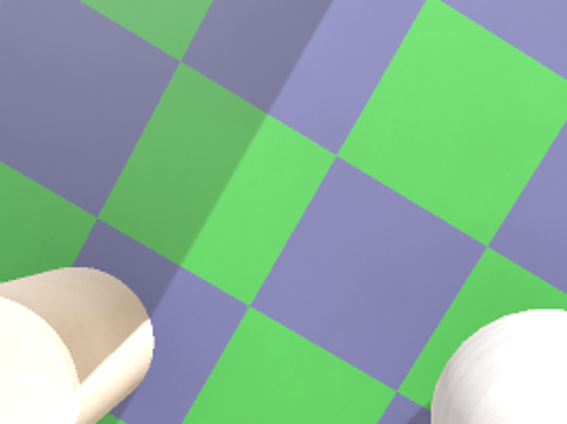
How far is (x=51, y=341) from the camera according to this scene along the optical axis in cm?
18.0

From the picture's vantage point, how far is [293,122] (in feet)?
0.77

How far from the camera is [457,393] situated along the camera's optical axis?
0.18 metres

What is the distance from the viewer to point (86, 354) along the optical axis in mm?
189

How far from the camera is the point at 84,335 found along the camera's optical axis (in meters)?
0.19

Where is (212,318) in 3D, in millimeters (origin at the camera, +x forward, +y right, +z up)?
(240, -23, -36)

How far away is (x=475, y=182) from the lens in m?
0.23

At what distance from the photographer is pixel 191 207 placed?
24.0 cm

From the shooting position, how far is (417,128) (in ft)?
0.75
